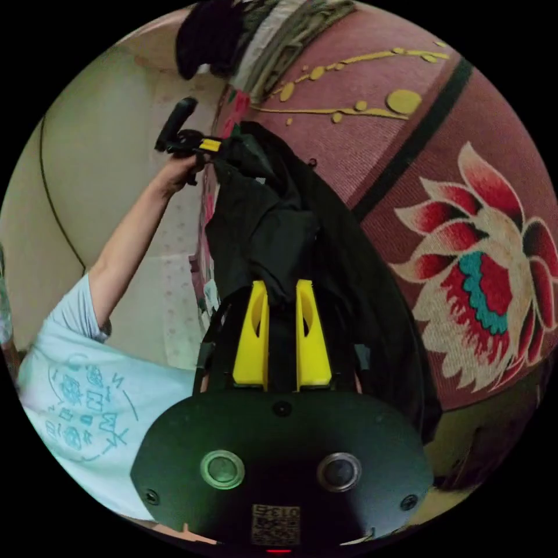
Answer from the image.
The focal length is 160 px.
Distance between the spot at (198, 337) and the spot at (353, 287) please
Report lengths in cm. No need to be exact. 299 centimeters
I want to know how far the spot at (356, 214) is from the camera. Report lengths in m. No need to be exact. 0.18 meters
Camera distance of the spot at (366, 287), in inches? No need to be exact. 7 inches
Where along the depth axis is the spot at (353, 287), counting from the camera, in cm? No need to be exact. 18 centimeters
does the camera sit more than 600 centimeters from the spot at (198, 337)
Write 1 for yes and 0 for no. 0
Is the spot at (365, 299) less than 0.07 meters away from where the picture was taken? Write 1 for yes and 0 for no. 0
